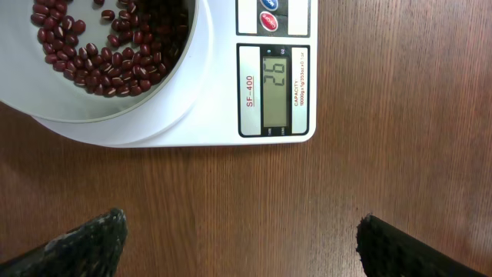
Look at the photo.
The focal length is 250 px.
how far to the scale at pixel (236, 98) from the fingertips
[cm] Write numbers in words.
eleven centimetres
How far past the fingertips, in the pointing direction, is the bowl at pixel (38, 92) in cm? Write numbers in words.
six centimetres
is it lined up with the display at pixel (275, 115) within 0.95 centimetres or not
no
